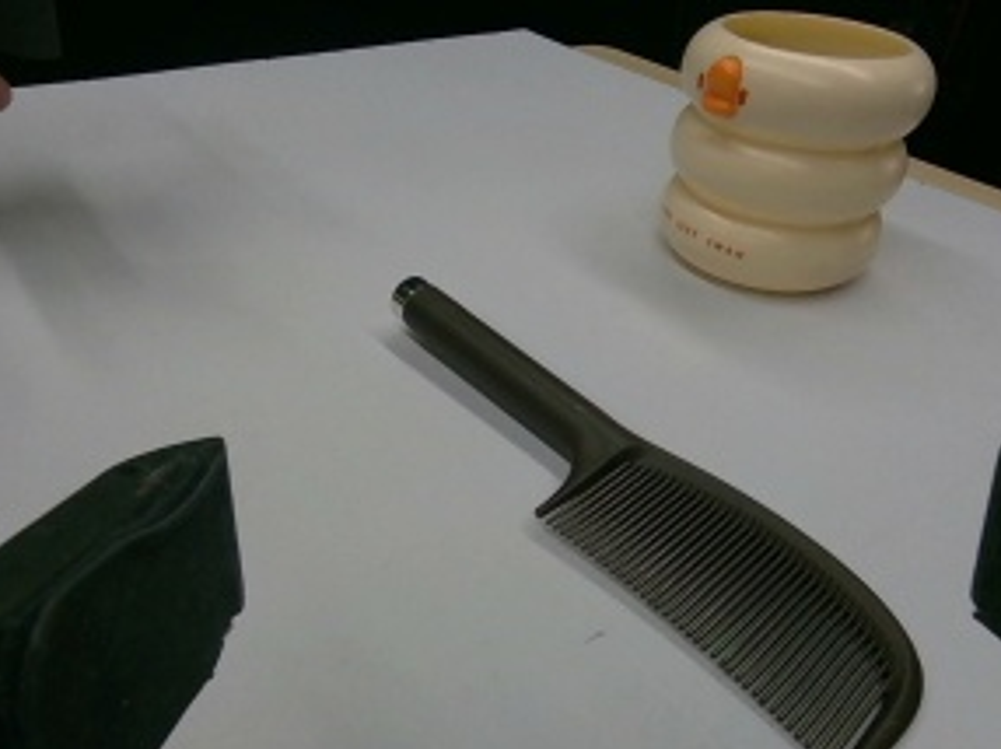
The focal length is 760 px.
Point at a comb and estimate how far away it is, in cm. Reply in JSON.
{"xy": [677, 526], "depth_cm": 21.7}
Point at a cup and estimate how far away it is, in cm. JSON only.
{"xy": [792, 148], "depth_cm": 29.8}
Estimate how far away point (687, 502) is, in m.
0.222
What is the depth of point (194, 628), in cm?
7.4
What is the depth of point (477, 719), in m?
0.179
